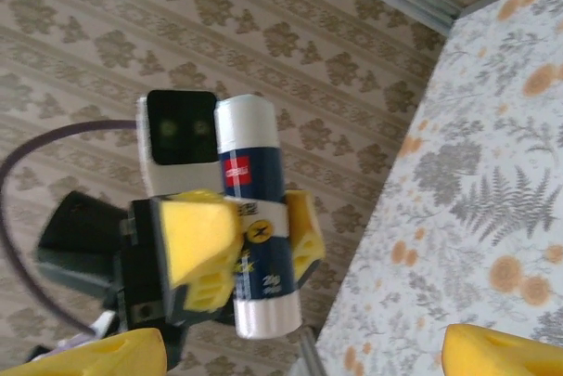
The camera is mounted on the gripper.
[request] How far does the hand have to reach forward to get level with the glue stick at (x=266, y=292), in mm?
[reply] 38 millimeters
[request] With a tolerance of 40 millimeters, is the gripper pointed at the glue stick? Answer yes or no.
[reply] yes
